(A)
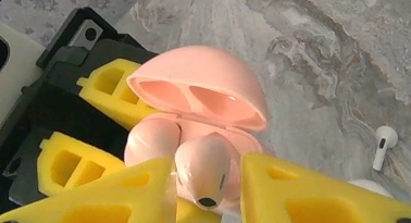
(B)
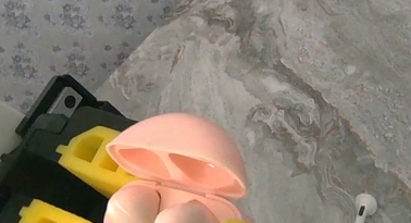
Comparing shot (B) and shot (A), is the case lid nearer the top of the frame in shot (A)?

yes

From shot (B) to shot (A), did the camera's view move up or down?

down

